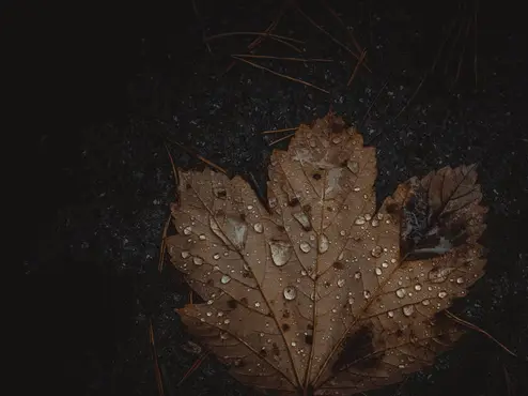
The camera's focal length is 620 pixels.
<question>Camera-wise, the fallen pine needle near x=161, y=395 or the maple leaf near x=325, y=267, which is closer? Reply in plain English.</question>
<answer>Between the fallen pine needle near x=161, y=395 and the maple leaf near x=325, y=267, the one more in the foreground is the maple leaf.</answer>
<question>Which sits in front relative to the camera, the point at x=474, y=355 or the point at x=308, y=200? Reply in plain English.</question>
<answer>Measured from the camera, the closer of the point at x=474, y=355 and the point at x=308, y=200 is the point at x=308, y=200.</answer>
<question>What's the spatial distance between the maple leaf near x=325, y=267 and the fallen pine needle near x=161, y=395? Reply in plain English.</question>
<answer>The estimated distance from the fallen pine needle near x=161, y=395 to the maple leaf near x=325, y=267 is 9.8 centimeters.</answer>
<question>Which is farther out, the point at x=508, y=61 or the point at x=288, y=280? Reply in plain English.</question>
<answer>Depth comparison of the point at x=508, y=61 and the point at x=288, y=280: the farther is the point at x=508, y=61.</answer>
